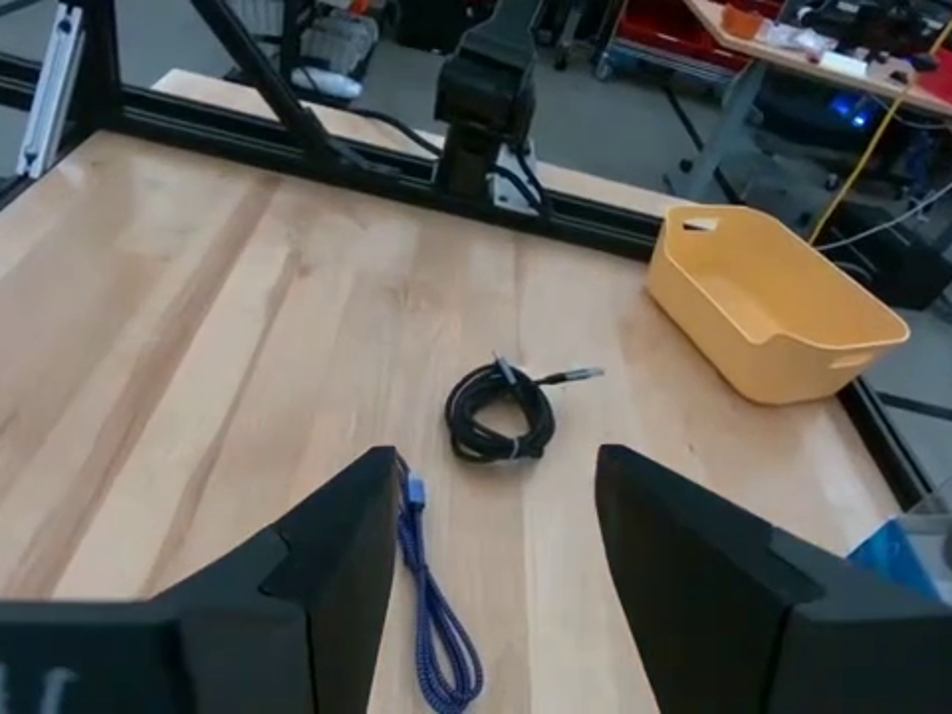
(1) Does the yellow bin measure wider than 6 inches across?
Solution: Yes
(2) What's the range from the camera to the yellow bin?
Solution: Looks like 24.7 inches.
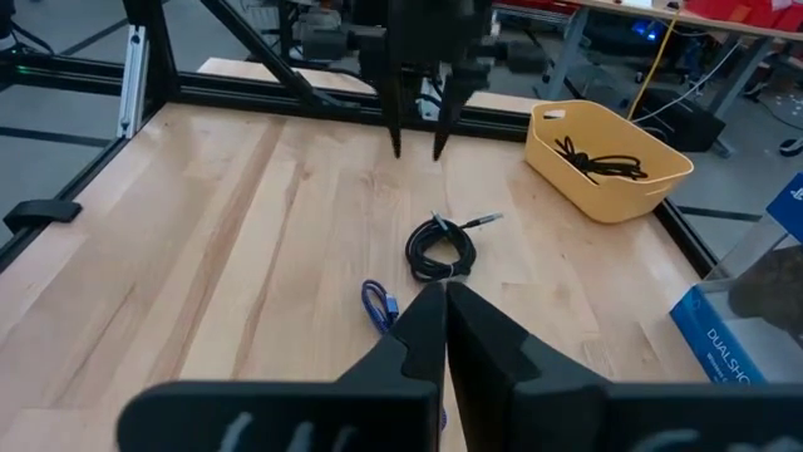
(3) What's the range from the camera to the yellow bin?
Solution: Looks like 19.2 inches.
